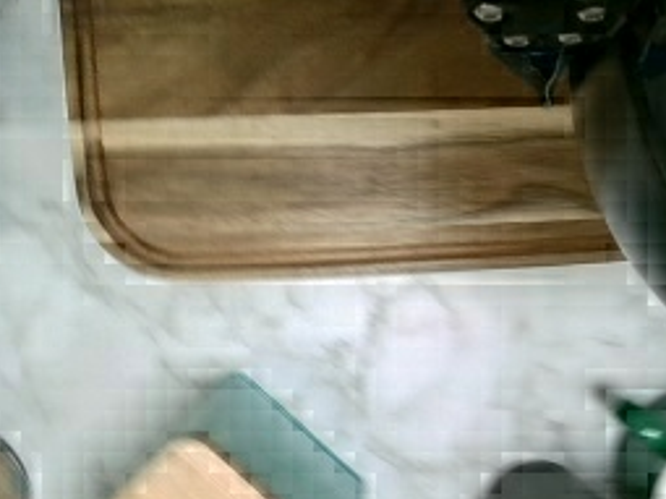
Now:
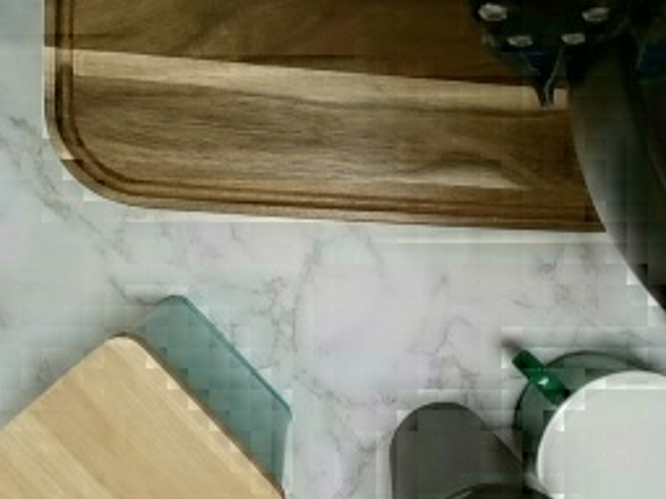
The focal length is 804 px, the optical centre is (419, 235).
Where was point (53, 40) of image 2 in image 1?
[78, 113]
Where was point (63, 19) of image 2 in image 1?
[87, 90]
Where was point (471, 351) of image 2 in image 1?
[559, 400]
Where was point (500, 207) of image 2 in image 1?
[580, 240]
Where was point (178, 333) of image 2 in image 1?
[241, 417]
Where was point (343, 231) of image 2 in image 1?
[408, 284]
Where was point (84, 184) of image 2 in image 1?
[127, 266]
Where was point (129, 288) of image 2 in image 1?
[182, 370]
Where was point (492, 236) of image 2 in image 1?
[570, 273]
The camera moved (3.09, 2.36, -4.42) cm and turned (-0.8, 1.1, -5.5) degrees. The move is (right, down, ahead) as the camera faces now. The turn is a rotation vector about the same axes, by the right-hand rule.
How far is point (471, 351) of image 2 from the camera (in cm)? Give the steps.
In image 1: (559, 400)
Lens distortion: small
With the camera's turn undone = (559, 400) rotated by (0.8, -1.1, 5.5) degrees = (527, 400)
Parallax in x = 527 - 471 = 56 px
Pixels from centre = 527 - 419 = 108 px
Depth = (focal length * move right - pixels from centre * move ahead) / parallax = (804 * 3.09 - 108 * (-4.42)) / 56 = (2484.36 - (-477.36)) / 56 = 2961.72 / 56 = 52.9 cm
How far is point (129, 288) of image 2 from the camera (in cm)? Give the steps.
In image 1: (182, 370)
Lens distortion: small
With the camera's turn undone = (182, 370) rotated by (0.8, -1.1, 5.5) degrees = (154, 335)
Parallax in y = 335 - 288 = 47 px
Pixels from centre = 335 - 235 = 100 px
Depth = (focal length * move down - pixels from centre * move ahead) / parallax = (804 * 2.36 - 100 * (-4.42)) / 47 = (1897.44 - (-442)) / 47 = 2339.44 / 47 = 49.8 cm
